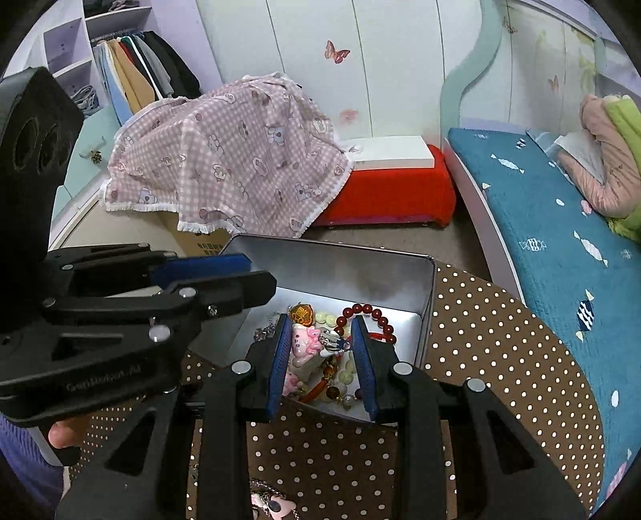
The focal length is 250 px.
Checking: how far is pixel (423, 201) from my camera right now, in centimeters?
105.4 centimeters
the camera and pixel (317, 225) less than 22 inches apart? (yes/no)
no
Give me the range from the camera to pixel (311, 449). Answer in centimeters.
12.8 centimeters
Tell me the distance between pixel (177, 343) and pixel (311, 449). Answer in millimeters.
121 millimeters
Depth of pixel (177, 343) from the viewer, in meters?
0.068 meters
